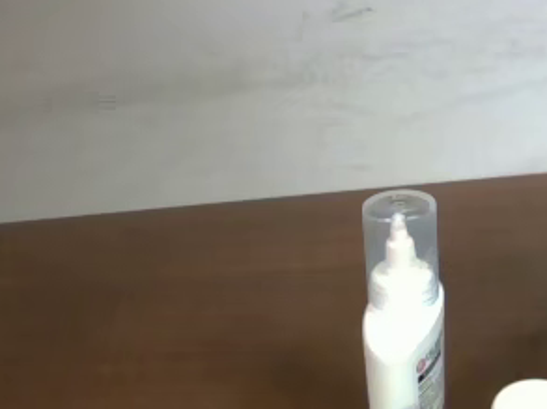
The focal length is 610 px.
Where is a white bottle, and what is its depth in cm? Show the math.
Pixel: (404, 314)
Edges: (365, 354), (441, 353)
Apparent size = √((441 − 365)² + (354 − 353)²) = 76 px
Actual size ≈ 3.3 cm
Depth = focal length × actual size ÷ apparent size = 610 × 3.3 ÷ 76 = 26.5 cm
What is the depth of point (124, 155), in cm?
66.5
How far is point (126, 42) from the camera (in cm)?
59.9
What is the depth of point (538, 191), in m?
0.568
